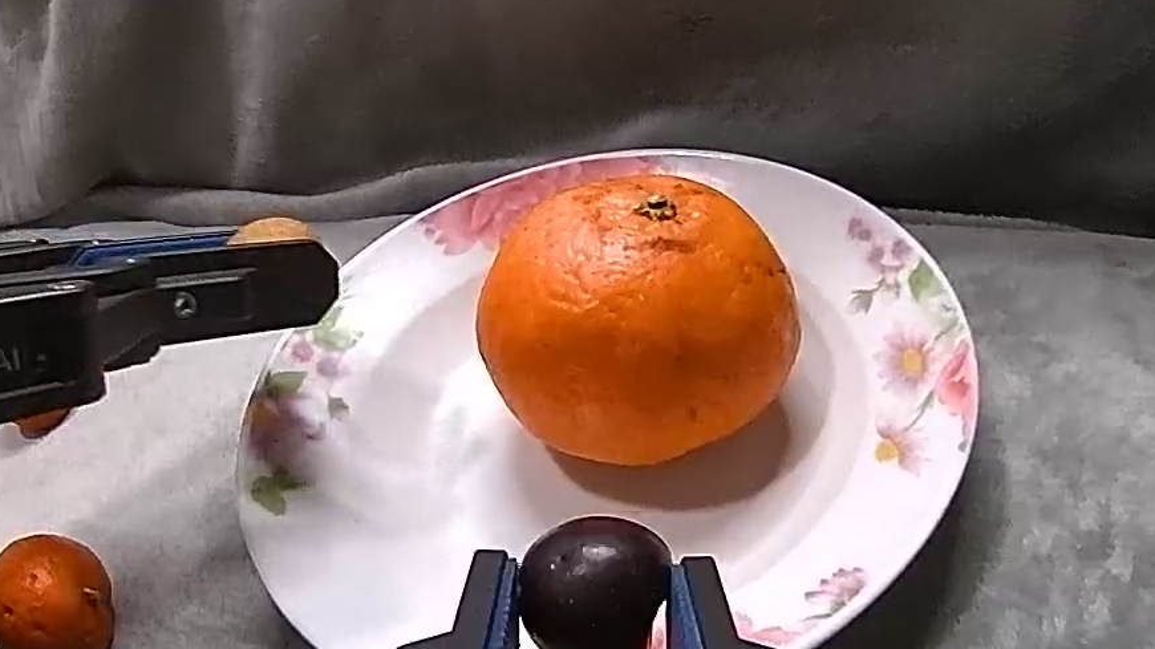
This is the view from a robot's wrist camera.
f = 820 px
width (the large orange at pixel (637,319)) - 7.0 centimeters
closer to camera (the white floral plate at pixel (389,491) vs the dark purple fruit at pixel (592,612)) - the dark purple fruit
